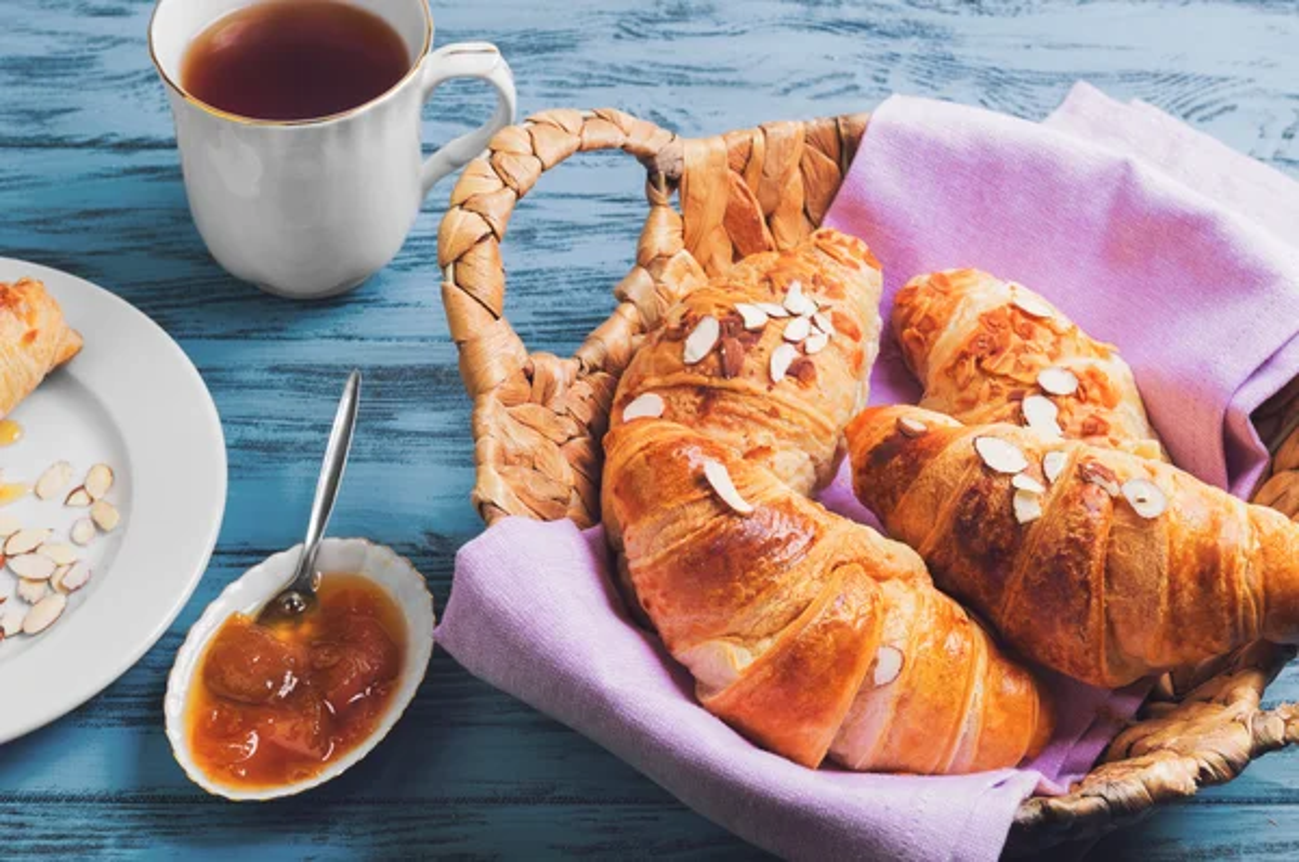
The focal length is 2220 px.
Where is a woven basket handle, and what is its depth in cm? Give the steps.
Location: (492, 221)
Edge pixels: (464, 380), (600, 111)
Apparent size = √((600 - 464)² + (380 - 111)²) = 301 px
Actual size ≈ 8.4 cm
Depth = focal length × actual size / apparent size = 2220 × 8.4 / 301 = 62.0 cm
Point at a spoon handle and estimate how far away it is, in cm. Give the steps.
Location: (327, 481)
Edge pixels: (299, 592), (358, 371)
Apparent size = √((358 - 299)² + (592 - 371)²) = 229 px
Actual size ≈ 6.7 cm
Depth = focal length × actual size / apparent size = 2220 × 6.7 / 229 = 65.0 cm
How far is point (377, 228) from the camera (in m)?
0.686
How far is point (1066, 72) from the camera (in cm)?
79.8
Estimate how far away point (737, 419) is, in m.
0.610
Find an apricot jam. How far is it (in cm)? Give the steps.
Location: (297, 685)
Edge pixels: (198, 763), (397, 607)
Apparent size = √((397 - 198)² + (763 - 607)²) = 253 px
Actual size ≈ 6.8 cm
Depth = focal length × actual size / apparent size = 2220 × 6.8 / 253 = 59.7 cm
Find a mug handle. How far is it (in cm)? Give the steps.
Location: (466, 68)
Edge pixels: (427, 193), (481, 42)
Apparent size = √((481 - 427)² + (193 - 42)²) = 160 px
Actual size ≈ 4.9 cm
Depth = focal length × actual size / apparent size = 2220 × 4.9 / 160 = 68.0 cm
